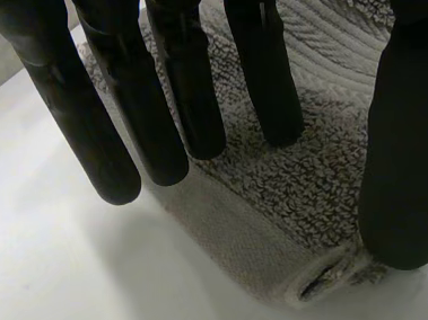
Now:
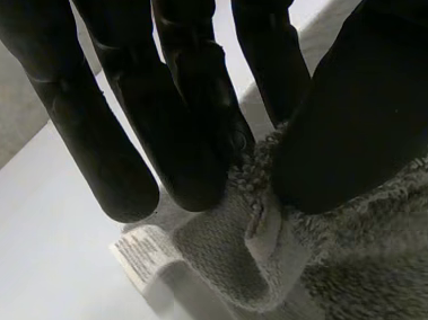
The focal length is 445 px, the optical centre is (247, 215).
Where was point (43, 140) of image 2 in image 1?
[1, 96]
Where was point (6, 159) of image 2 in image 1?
out of view
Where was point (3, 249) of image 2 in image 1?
out of view
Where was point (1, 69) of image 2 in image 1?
out of view
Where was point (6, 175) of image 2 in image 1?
out of view
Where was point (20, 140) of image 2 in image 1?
out of view
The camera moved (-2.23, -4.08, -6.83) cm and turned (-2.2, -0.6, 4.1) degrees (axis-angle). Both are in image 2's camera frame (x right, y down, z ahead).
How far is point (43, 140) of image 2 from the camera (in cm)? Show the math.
In image 1: (1, 96)
Lens distortion: small
With the camera's turn undone = (1, 96) rotated by (2.2, 0.6, -4.1) degrees = (-4, 96)
Shift in x = -4 - 43 = -47 px
Pixels from centre = -4 - 247 = -251 px
Depth = (focal length * move right - pixels from centre * move ahead) / shift = (445 * (-2.23) - (-251) * (-6.83)) / (-47) = (-992.35 - 1714.33) / (-47) = -2706.68 / (-47) = 57.6 cm
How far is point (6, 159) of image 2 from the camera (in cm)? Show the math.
In image 1: out of view, so can't triangulate
Depth ~ 58.8 cm
